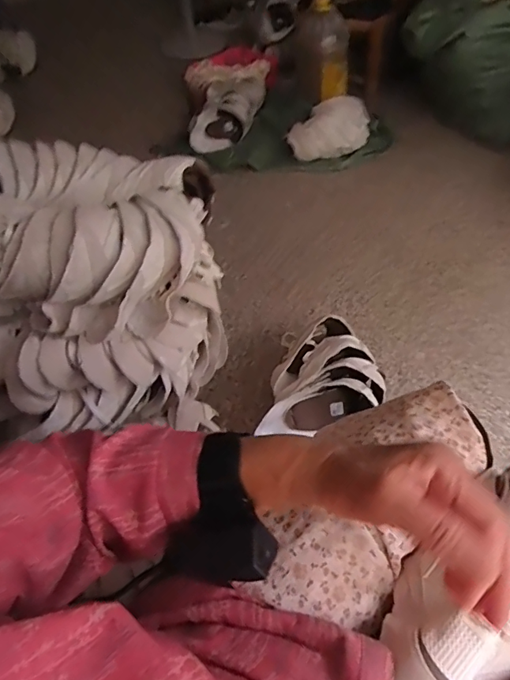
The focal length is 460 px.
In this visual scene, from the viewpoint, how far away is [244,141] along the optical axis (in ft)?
5.19

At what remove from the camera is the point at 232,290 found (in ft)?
3.94

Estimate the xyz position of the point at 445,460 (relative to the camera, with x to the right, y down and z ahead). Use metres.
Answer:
(0.108, 0.068, 0.256)

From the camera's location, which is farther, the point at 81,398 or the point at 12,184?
the point at 81,398

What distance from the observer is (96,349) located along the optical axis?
27.35 inches

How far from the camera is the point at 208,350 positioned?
2.999 ft

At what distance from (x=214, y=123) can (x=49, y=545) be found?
156.2 cm

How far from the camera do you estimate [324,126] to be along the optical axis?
4.925ft

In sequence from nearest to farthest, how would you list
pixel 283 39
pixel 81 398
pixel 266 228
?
pixel 81 398 → pixel 266 228 → pixel 283 39

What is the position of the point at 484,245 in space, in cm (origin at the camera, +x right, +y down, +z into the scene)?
(62.6, -25.7, 122.5)

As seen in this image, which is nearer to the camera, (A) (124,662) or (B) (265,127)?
(A) (124,662)

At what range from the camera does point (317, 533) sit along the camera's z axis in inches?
15.66

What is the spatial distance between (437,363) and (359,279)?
0.30 m

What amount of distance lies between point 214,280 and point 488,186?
99.6 centimetres

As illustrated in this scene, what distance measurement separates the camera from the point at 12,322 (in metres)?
0.74

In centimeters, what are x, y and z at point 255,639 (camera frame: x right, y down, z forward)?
(0.1, 22.3, 34.6)

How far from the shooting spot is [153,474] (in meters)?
0.31

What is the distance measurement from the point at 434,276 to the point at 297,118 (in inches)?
32.78

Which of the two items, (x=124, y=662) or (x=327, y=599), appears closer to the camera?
(x=124, y=662)

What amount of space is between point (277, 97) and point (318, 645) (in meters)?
1.70

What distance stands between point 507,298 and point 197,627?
107.0cm

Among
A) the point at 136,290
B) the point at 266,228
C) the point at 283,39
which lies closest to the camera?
the point at 136,290

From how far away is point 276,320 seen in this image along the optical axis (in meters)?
1.13
